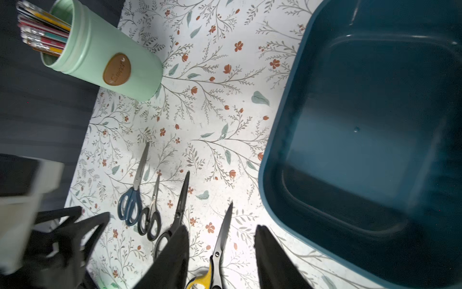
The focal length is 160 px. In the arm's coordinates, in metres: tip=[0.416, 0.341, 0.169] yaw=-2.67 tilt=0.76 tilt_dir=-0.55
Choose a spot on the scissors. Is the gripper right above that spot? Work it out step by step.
Scissors: at (133, 202)
Going straight down, the gripper lands at: (261, 206)
Offset right in the picture ≈ -0.294 m
Offset up in the picture ≈ -0.031 m (measured parallel to the ground, though from here the point appears above the landing spot)
Picture right, in the arm's axes = (cos(yaw), sin(yaw)) = (cos(-2.67), sin(-2.67)) = (-0.891, -0.454)
Picture up, in the arm's axes = (-sin(yaw), cos(yaw)) = (0.454, -0.891)
Move = offset right × picture right + offset up × picture up = -0.294 × (-0.891, -0.454) + (-0.031) × (0.454, -0.891) = (0.248, 0.161) m
Goal = tip + move = (0.416, 0.341) + (0.248, 0.161) = (0.664, 0.502) m
Distance to move = √(0.248² + 0.161²) = 0.296 m
Lined up (within 0.02 m)? 0.296 ≥ 0.02, so no
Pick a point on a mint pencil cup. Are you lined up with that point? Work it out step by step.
Mint pencil cup: at (101, 57)
Going straight down, the gripper lands at: (261, 206)
Offset right in the picture ≈ -0.224 m
Offset up in the picture ≈ 0.191 m
Picture right, in the arm's axes = (cos(yaw), sin(yaw)) = (cos(-2.67), sin(-2.67)) = (-0.891, -0.454)
Picture up, in the arm's axes = (-sin(yaw), cos(yaw)) = (0.454, -0.891)
Move = offset right × picture right + offset up × picture up = -0.224 × (-0.891, -0.454) + 0.191 × (0.454, -0.891) = (0.286, -0.068) m
Goal = tip + move = (0.416, 0.341) + (0.286, -0.068) = (0.702, 0.273) m
Distance to move = √(0.286² + (-0.068)²) = 0.294 m
Lined up (within 0.02 m)? 0.294 ≥ 0.02, so no
